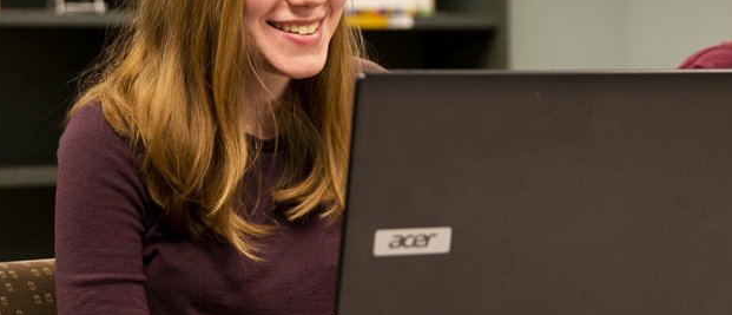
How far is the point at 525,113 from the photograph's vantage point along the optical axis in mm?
1098

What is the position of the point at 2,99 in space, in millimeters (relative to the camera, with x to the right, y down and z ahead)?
(-811, -129, 3474)

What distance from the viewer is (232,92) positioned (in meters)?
1.66

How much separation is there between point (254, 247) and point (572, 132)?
599 mm

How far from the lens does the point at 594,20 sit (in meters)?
4.28

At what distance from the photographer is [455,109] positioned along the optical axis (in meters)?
1.07

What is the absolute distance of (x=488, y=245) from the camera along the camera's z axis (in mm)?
1103

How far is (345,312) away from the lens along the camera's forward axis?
3.49 feet

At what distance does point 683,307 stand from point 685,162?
12cm

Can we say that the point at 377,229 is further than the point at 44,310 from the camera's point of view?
No

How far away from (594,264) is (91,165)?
2.01ft

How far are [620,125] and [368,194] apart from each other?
0.21 metres

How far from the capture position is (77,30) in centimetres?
349

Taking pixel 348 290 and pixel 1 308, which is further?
pixel 1 308

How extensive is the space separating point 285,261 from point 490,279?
22.5 inches

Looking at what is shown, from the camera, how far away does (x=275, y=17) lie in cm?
166

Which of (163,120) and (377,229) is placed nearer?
(377,229)

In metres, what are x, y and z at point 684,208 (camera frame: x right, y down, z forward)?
(0.24, 0.04, 1.19)

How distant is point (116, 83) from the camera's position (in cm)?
167

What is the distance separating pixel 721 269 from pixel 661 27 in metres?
3.07

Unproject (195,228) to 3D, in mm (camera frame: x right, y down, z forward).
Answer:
(-177, 73, 1618)
